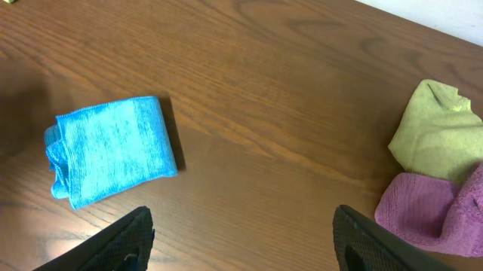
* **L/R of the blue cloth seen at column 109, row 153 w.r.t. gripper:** left
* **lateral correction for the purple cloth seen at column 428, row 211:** right
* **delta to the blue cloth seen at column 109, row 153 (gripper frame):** 0.171 m to the left, 0.084 m down, 0.207 m forward
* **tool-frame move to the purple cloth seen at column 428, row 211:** 0.273 m to the right, 0.176 m down, 0.204 m forward
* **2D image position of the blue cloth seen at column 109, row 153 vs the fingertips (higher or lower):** higher
